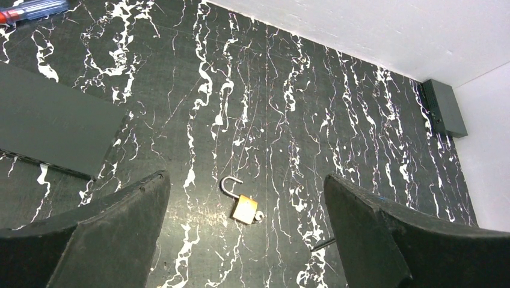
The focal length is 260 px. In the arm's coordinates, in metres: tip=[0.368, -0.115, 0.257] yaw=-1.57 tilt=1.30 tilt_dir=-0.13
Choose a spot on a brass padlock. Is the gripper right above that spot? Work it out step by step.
Brass padlock: at (245, 214)
Spot straight below the gripper: (174, 221)
Error right in the picture ~ 0.100 m
Error up in the picture ~ 0.014 m
Picture right, in the arm's axes = (cos(yaw), sin(yaw)) = (cos(-1.57), sin(-1.57)) = (0.001, -1.000)
Picture up, in the arm's axes = (-sin(yaw), cos(yaw)) = (1.000, 0.001)
Move = error right * picture right + error up * picture up = 0.100 * (0.001, -1.000) + 0.014 * (1.000, 0.001) = (0.014, -0.100) m
Target = tip + move = (0.368, -0.115) + (0.014, -0.100) = (0.382, -0.215) m
Length of the move = sqrt(0.014**2 + (-0.100)**2) = 0.101 m
Lined up (within 0.02 m)? 0.101 >= 0.02, so no
